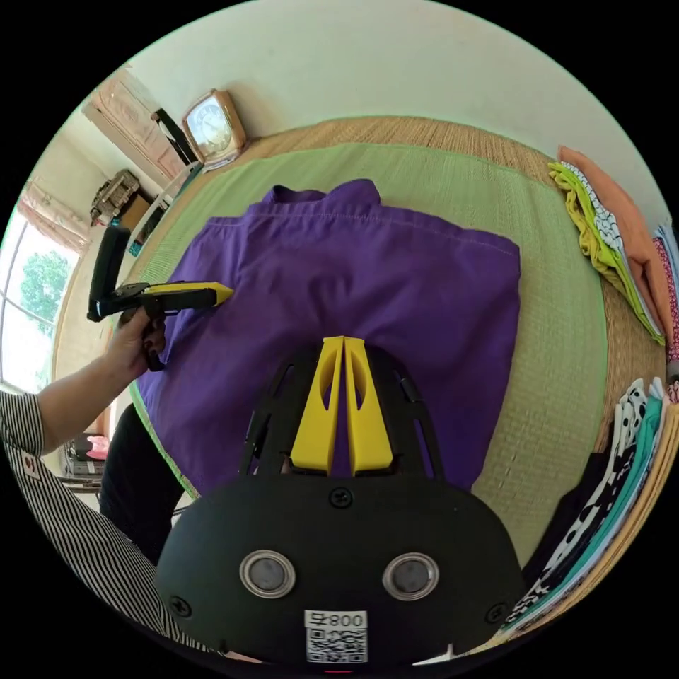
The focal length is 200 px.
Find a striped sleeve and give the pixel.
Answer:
(21, 417)

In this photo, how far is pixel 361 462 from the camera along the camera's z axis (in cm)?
6.0

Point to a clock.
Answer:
[212,131]

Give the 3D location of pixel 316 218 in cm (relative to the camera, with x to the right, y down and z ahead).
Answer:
(-3.7, -17.8, 24.7)

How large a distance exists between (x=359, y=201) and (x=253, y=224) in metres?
0.174

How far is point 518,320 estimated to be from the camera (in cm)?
17.0

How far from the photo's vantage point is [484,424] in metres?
0.147

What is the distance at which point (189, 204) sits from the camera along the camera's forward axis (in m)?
0.560

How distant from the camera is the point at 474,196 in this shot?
22.4 cm

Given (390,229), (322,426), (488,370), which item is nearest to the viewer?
(322,426)

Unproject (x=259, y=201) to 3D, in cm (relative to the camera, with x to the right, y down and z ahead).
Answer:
(-18.9, -32.2, 35.6)

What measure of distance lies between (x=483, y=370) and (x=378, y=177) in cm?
35.7

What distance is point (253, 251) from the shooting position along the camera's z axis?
0.260 meters

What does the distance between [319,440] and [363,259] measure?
187 millimetres

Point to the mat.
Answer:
(559, 368)

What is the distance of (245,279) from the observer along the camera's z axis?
0.816 feet

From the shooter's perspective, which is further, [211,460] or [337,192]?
[337,192]

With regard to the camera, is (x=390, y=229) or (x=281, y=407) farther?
(x=390, y=229)

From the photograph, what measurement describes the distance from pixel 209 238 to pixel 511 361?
0.581 metres

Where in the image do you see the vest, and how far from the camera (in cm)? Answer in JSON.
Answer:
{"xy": [353, 283], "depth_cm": 19.5}

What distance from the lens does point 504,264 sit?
16.3 cm
